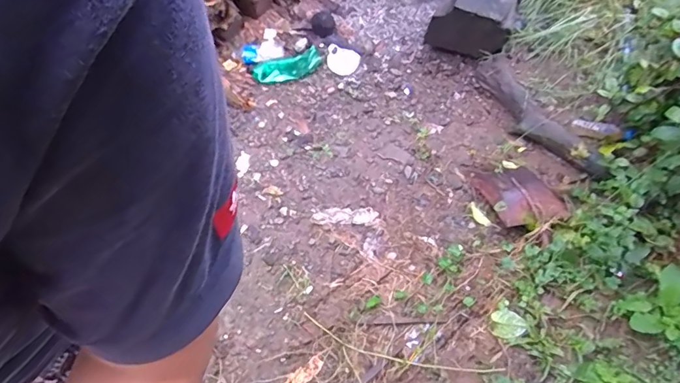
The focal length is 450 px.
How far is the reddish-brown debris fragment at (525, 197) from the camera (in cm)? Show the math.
Endpoints: (471, 173), (568, 214)
Real size ~ 32.9 cm
Size in pixels = sqrt((568 - 471)**2 + (214 - 173)**2) = 105 px
Distance = focal length * real size / size in pixels = 450 * 32.9 / 105 = 141.0 cm
